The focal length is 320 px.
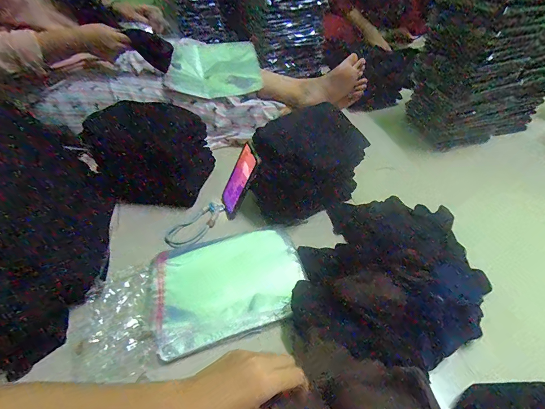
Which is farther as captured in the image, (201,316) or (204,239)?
(204,239)

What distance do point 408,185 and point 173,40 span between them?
85.0cm

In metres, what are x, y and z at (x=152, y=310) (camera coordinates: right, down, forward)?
(-0.206, 0.184, 0.559)

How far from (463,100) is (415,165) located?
0.762 ft

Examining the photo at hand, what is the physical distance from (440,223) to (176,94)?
2.359ft

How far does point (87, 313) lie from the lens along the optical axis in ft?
1.83

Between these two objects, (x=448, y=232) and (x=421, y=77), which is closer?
(x=448, y=232)

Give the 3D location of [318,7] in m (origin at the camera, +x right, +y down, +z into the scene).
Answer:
(0.134, -0.572, 0.910)

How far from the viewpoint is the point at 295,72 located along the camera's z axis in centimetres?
105.5

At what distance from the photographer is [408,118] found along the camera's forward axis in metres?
0.95

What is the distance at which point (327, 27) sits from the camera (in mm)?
967

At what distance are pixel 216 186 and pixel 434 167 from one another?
26.68 inches

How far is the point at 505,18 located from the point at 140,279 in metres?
0.96

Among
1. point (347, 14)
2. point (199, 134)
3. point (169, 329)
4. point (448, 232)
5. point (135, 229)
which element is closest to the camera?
point (169, 329)

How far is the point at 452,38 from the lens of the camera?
783 mm

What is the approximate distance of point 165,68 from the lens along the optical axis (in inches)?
34.42

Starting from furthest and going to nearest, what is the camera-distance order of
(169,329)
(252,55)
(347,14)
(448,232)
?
(347,14) > (252,55) > (448,232) > (169,329)

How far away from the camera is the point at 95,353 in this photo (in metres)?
0.52

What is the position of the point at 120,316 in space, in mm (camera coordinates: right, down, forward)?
(-259, 192, 560)

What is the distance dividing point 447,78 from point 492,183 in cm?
34.1

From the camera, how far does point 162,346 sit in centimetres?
51.4

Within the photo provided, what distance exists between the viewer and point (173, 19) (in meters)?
0.94
